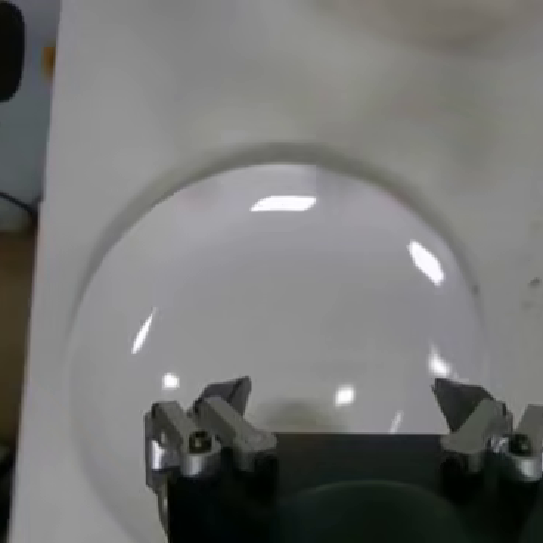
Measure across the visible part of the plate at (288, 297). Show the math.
Real span ≈ 30.1 cm
Edge pixels: (71, 377), (458, 264)
Span in the image = sqrt((458 - 71)^2 + (377 - 264)^2) = 403 px
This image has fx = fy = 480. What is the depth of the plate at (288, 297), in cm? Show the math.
Depth = focal length * real span / span in the image = 480 * 30.1 / 403 = 35.9 cm
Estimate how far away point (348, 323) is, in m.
0.393
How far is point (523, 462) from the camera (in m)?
0.145
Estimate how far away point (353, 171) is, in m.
0.398
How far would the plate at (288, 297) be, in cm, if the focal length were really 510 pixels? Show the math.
Depth = focal length * real span / span in the image = 510 * 30.1 / 403 = 38.1 cm
